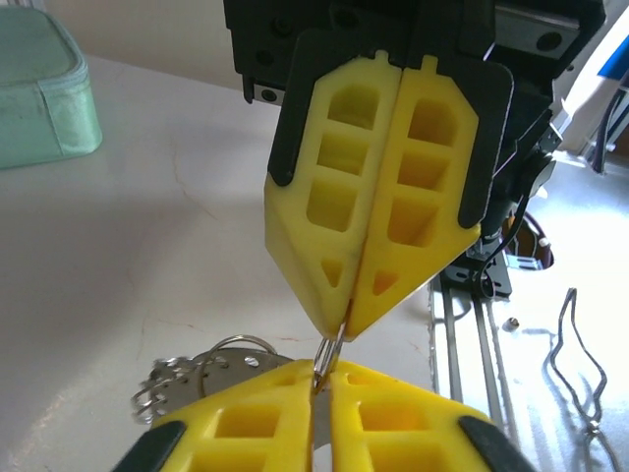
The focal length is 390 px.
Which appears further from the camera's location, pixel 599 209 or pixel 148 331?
pixel 599 209

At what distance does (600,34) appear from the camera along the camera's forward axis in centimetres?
30.1

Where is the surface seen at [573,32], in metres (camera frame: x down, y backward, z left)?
(-0.056, -0.105, -0.071)

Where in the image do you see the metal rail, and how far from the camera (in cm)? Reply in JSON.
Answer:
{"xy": [462, 315], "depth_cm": 35.2}

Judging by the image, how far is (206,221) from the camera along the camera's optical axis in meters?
0.388

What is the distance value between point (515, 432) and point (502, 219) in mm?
208

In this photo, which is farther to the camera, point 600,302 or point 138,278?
point 600,302

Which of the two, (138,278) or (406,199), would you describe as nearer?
(406,199)

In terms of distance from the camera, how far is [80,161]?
425mm

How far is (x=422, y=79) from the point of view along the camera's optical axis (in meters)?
0.088

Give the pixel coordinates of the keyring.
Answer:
(330, 351)

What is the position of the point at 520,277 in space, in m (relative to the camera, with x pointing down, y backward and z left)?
(0.044, -0.403, -0.215)

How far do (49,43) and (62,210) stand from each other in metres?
0.205

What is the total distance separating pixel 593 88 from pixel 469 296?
1.554 feet

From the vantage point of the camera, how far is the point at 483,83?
0.292 feet

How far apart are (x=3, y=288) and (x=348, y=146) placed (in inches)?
12.93

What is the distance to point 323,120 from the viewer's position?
0.087 meters

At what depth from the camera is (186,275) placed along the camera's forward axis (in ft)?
1.094

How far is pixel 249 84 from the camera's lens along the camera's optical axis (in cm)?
13.8
